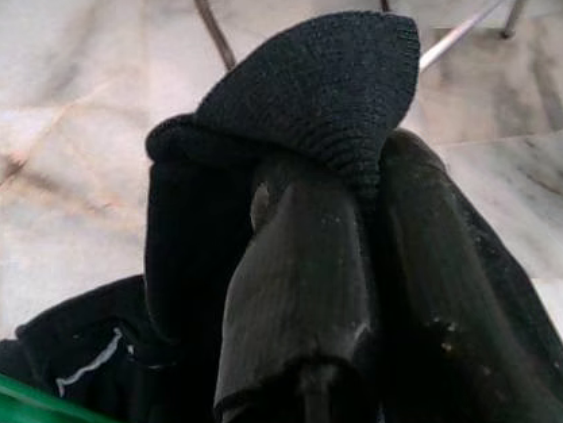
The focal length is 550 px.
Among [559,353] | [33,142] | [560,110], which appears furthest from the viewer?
[560,110]

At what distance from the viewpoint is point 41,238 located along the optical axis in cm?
84.5

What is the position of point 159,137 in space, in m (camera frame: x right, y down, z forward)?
(-0.023, -0.014, 0.100)

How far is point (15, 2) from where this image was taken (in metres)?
0.973

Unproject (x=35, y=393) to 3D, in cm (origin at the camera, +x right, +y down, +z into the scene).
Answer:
(-4.6, 3.4, 10.3)

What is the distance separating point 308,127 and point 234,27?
109.3 centimetres

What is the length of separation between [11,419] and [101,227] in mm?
817

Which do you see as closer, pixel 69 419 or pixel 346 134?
pixel 346 134

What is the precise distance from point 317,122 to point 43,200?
87.9 cm

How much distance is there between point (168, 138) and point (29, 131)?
0.904m

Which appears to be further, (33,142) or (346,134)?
(33,142)

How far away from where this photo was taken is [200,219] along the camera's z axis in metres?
0.115

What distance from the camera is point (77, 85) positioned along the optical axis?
0.952 meters

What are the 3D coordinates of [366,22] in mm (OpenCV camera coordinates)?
(13, -28, 79)

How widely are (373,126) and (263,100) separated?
0.016 meters

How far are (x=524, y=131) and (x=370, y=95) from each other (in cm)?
127.4

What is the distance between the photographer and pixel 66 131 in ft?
3.008

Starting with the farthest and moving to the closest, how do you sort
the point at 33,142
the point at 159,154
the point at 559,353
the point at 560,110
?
the point at 560,110 → the point at 33,142 → the point at 159,154 → the point at 559,353

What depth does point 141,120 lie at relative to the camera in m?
0.964

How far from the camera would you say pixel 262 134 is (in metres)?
0.081

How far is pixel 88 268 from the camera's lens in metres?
0.849

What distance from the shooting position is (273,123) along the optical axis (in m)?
0.079
